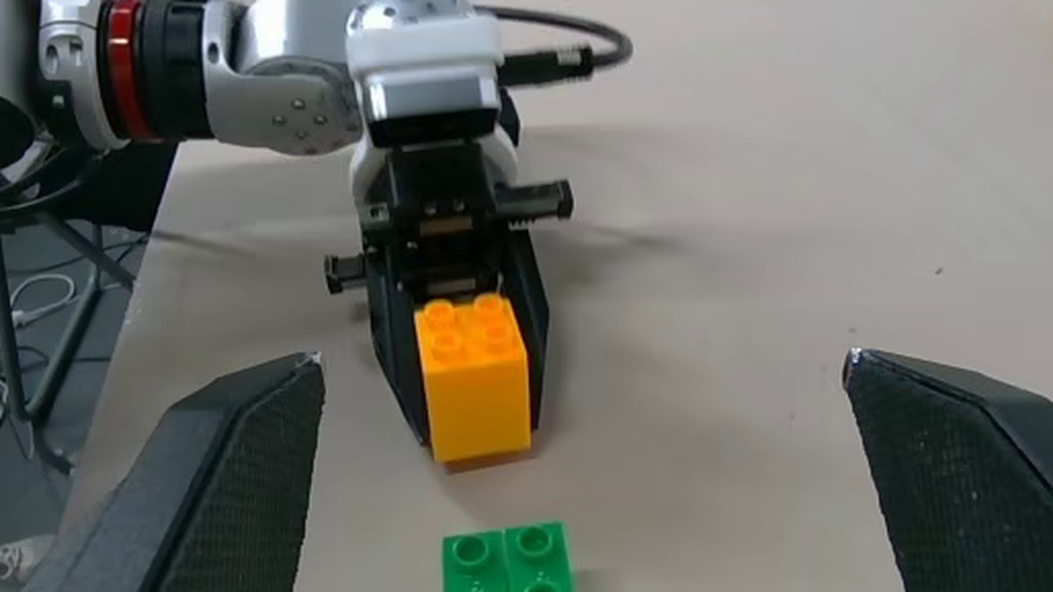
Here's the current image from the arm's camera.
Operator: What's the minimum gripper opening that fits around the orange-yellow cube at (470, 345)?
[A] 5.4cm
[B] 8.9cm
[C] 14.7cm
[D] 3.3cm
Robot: [D]
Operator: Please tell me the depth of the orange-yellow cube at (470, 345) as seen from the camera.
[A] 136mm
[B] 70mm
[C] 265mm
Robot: [C]
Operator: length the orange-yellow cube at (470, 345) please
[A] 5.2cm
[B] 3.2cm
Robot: [A]
